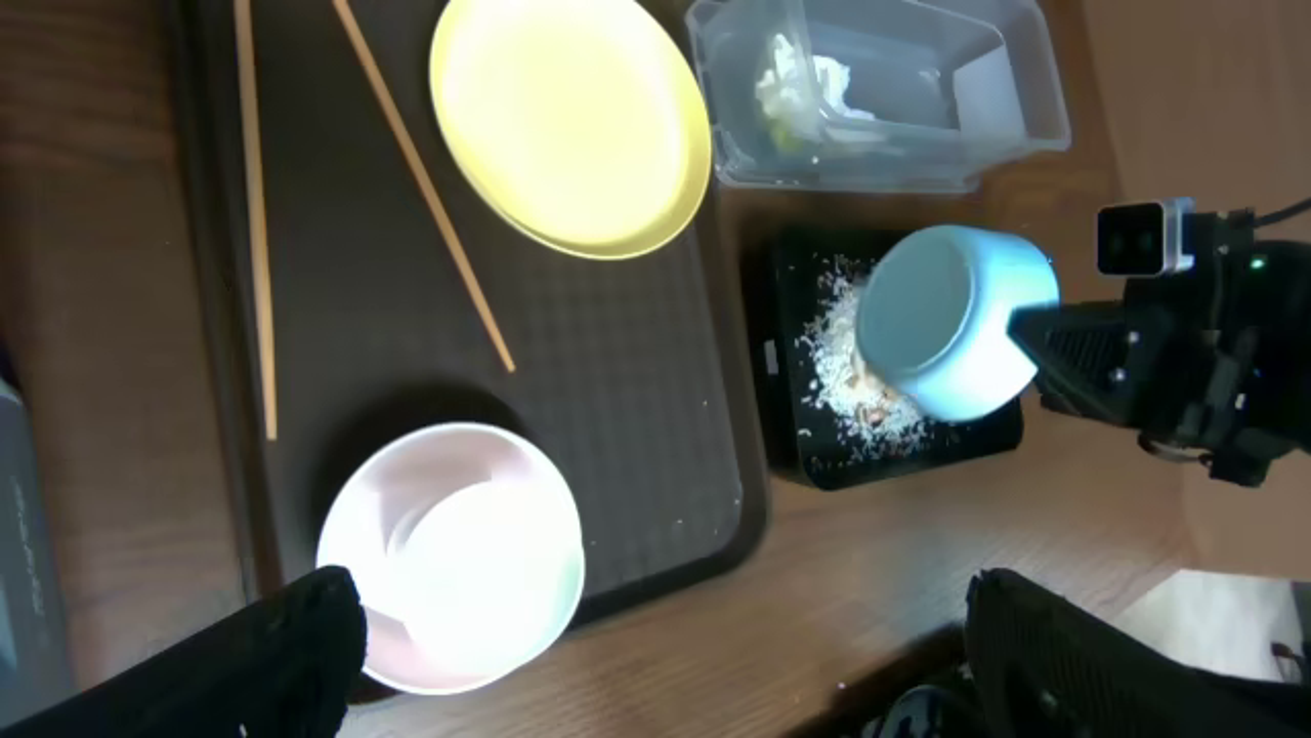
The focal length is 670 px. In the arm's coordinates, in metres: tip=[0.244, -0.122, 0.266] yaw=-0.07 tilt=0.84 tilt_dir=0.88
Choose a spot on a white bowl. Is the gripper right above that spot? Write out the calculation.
White bowl: pixel (461, 464)
Where the gripper would land: (359, 530)
Offset right in the image ~ 0.043 m
Offset up in the image ~ 0.031 m
Image right, in the arm's axes = (cos(yaw), sin(yaw)) = (cos(-0.07), sin(-0.07)) = (0.998, -0.070)
Image up, in the arm's axes = (-sin(yaw), cos(yaw)) = (0.070, 0.998)
Move = offset right * image right + offset up * image up = 0.043 * (0.998, -0.070) + 0.031 * (0.070, 0.998) = (0.045, 0.028) m
Goal = tip + move = (0.244, -0.122) + (0.045, 0.028) = (0.289, -0.094) m
Length of the move = sqrt(0.045**2 + 0.028**2) = 0.053 m
Lined up (within 0.02 m)? 0.053 >= 0.02, so no
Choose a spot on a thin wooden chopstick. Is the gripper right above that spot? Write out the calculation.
Thin wooden chopstick: pixel (498, 339)
Where the gripper would land: (359, 530)
Offset right in the image ~ 0.067 m
Offset up in the image ~ 0.102 m
Image right, in the arm's axes = (cos(yaw), sin(yaw)) = (cos(-0.07), sin(-0.07)) = (0.998, -0.070)
Image up, in the arm's axes = (-sin(yaw), cos(yaw)) = (0.070, 0.998)
Move = offset right * image right + offset up * image up = 0.067 * (0.998, -0.070) + 0.102 * (0.070, 0.998) = (0.074, 0.097) m
Goal = tip + move = (0.244, -0.122) + (0.074, 0.097) = (0.318, -0.025) m
Length of the move = sqrt(0.074**2 + 0.097**2) = 0.122 m
Lined up (within 0.02 m)? 0.122 >= 0.02, so no
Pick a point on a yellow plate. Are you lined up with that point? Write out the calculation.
Yellow plate: pixel (566, 95)
Where the gripper would land: (359, 530)
Offset right in the image ~ 0.098 m
Offset up in the image ~ 0.261 m
Image right, in the arm's axes = (cos(yaw), sin(yaw)) = (cos(-0.07), sin(-0.07)) = (0.998, -0.070)
Image up, in the arm's axes = (-sin(yaw), cos(yaw)) = (0.070, 0.998)
Move = offset right * image right + offset up * image up = 0.098 * (0.998, -0.070) + 0.261 * (0.070, 0.998) = (0.116, 0.254) m
Goal = tip + move = (0.244, -0.122) + (0.116, 0.254) = (0.360, 0.132) m
Length of the move = sqrt(0.116**2 + 0.254**2) = 0.279 m
Lined up (within 0.02 m)? 0.279 >= 0.02, so no
